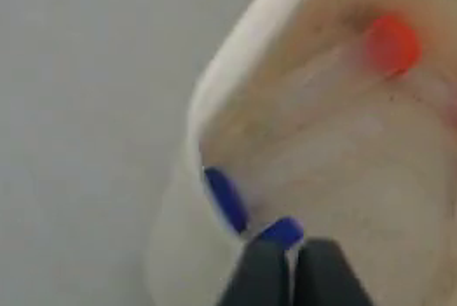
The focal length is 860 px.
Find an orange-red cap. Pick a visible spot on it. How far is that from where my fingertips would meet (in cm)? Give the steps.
Where the fingertips would meet: pixel (297, 302), depth ~ 12.0 cm
Orange-red cap: pixel (391, 39), depth ~ 48.9 cm
Forward = object depth - fingertip depth = 48.9 - 12.0 = 36.9 cm
Right of the fingertips ~ 5.2 cm
Down from the fingertips ~ -5.1 cm
Distance = sqrt(forward**2 + right**2 + down**2) = sqrt(36.9**2 + 5.2**2 + (-5.1)**2) = 37.6 cm
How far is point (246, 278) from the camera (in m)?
0.102
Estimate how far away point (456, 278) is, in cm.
43.8
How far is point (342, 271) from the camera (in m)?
0.105
